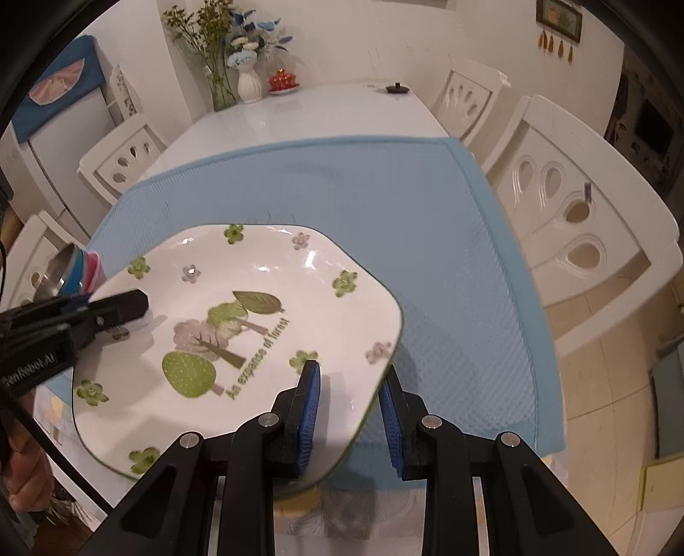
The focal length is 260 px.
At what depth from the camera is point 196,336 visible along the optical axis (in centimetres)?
14.4

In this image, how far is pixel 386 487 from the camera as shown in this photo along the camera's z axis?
147 mm

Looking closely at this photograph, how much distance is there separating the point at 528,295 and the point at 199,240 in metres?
0.285

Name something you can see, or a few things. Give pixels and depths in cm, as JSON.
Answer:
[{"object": "white square plate", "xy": [240, 274], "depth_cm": 16.4}, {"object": "blue mat", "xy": [406, 205], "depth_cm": 27.9}]

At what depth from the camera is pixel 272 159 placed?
1.187 feet

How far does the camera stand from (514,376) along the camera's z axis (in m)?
0.172

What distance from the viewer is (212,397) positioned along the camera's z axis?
0.400 ft

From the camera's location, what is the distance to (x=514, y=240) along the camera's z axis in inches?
9.48

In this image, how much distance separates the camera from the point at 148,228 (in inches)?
12.38

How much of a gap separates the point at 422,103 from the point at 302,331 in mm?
718

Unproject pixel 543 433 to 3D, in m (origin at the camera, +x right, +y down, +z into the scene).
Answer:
(0.156, 0.103, 0.143)

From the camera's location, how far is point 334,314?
0.139 metres

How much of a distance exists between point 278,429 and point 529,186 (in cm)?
42.5

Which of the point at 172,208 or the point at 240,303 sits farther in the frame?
the point at 172,208

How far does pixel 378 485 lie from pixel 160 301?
19.5 centimetres

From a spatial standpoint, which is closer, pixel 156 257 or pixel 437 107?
pixel 156 257

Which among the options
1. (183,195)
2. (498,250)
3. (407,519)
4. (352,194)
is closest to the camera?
(407,519)

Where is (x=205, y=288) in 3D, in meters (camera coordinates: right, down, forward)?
(-0.094, -0.010, 0.161)
